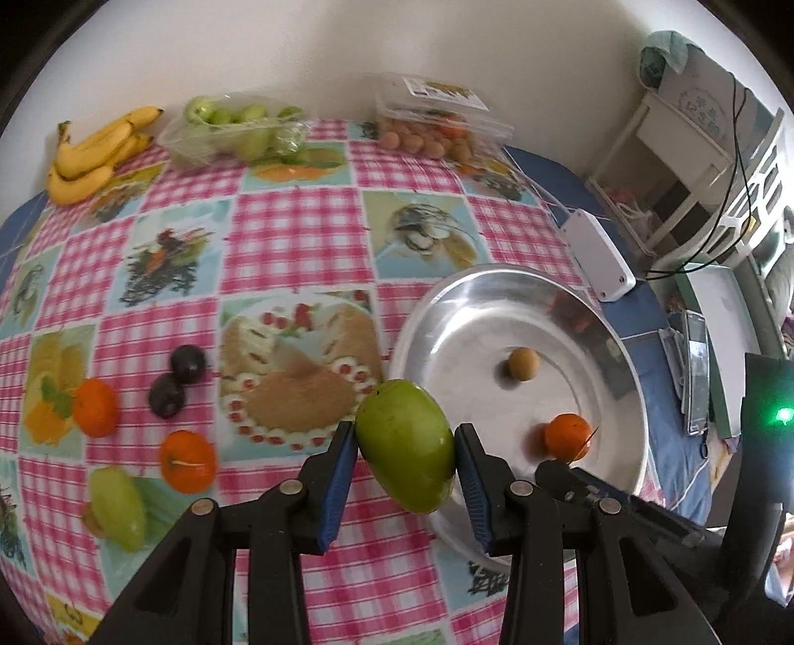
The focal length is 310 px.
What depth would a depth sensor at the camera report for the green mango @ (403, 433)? 99 millimeters
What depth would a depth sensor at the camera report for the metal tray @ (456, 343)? 222 millimeters
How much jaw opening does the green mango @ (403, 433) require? 33 millimeters
